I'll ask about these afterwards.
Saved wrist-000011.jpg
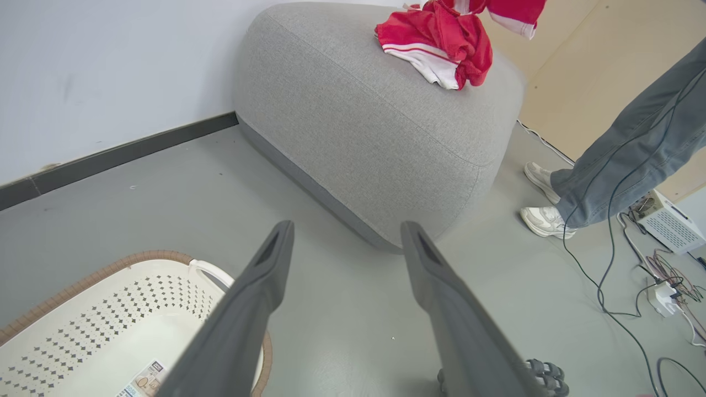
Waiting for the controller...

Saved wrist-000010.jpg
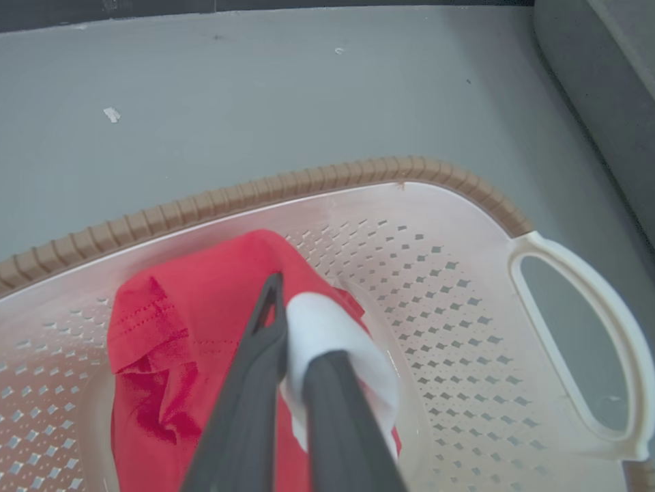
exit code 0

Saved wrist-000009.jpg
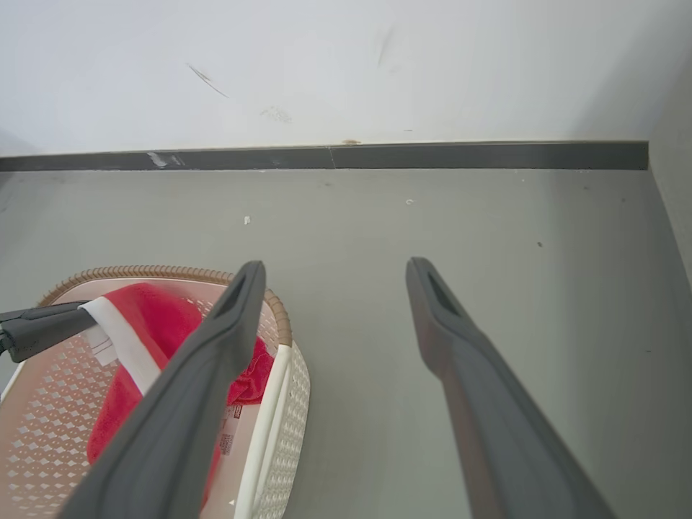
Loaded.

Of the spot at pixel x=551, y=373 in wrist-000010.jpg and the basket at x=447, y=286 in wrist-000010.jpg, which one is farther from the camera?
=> the basket at x=447, y=286 in wrist-000010.jpg
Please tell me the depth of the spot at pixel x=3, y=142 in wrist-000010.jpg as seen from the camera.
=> 25.6 cm
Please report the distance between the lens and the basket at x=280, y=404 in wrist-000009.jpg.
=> 26.0 cm
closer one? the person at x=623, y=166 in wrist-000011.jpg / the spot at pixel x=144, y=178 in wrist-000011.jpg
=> the spot at pixel x=144, y=178 in wrist-000011.jpg
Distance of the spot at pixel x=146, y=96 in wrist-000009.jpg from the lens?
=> 47.5 cm
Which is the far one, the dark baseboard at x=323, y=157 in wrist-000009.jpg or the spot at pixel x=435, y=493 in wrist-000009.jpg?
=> the dark baseboard at x=323, y=157 in wrist-000009.jpg
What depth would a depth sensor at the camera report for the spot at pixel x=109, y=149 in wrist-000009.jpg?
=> 58.6 cm
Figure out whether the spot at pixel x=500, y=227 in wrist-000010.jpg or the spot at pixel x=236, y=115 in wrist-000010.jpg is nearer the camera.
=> the spot at pixel x=500, y=227 in wrist-000010.jpg
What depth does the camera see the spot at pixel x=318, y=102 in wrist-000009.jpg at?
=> 43.6 cm
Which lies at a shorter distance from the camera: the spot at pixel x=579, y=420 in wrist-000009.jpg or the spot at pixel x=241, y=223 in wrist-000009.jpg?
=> the spot at pixel x=579, y=420 in wrist-000009.jpg
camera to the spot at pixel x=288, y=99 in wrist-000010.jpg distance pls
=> 35.2 cm
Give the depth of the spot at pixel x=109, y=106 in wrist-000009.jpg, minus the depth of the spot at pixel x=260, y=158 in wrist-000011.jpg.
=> -17.5 cm
